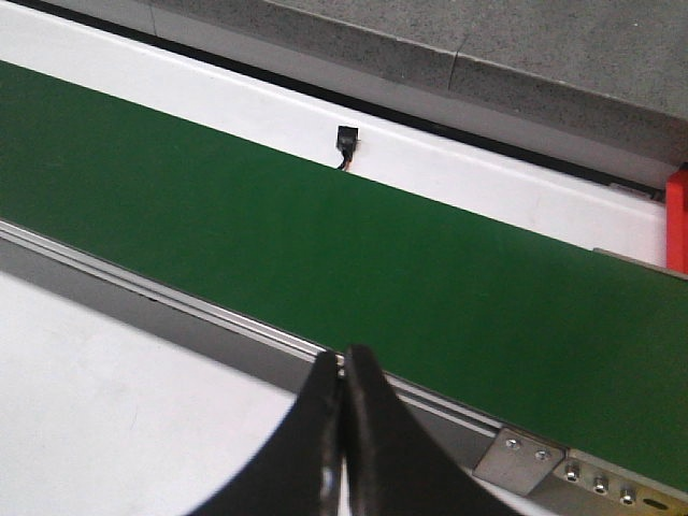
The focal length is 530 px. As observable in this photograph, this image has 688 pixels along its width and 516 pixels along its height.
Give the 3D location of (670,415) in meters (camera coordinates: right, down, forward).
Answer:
(0.178, 0.092, 0.289)

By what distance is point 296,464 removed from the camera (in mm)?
71

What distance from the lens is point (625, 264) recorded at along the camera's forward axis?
1.177ft

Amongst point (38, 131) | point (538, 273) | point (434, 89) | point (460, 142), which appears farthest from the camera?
point (460, 142)

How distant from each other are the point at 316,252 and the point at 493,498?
0.946 ft

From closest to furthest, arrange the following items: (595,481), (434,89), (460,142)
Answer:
(595,481), (434,89), (460,142)

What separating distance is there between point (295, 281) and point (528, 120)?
30.9 cm

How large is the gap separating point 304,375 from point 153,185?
0.174 metres

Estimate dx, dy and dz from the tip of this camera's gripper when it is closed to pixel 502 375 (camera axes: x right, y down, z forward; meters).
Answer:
(0.088, 0.041, 0.181)

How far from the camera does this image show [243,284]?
32.7 centimetres

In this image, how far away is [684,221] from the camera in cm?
45.7

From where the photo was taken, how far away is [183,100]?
1.873 ft

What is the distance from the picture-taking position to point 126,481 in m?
0.314

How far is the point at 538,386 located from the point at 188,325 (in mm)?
215

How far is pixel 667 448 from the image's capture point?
0.906 feet

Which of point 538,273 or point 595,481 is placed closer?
point 595,481

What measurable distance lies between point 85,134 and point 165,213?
0.113m

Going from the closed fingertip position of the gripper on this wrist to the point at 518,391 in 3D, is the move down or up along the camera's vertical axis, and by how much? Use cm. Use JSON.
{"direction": "down", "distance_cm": 4.8}

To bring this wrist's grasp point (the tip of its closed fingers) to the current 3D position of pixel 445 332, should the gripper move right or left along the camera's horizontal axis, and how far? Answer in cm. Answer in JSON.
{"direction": "right", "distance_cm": 5.9}

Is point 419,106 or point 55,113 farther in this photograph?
point 419,106

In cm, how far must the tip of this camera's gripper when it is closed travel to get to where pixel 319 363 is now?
1.7

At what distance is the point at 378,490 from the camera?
65 millimetres

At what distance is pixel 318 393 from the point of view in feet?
0.298

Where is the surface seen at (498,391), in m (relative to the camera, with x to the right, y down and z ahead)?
(0.086, 0.080, 0.291)

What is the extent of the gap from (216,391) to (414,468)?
30.7 centimetres

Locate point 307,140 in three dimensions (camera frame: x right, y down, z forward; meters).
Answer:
(-0.033, -0.107, 0.538)

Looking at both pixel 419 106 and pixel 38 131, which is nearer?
pixel 38 131
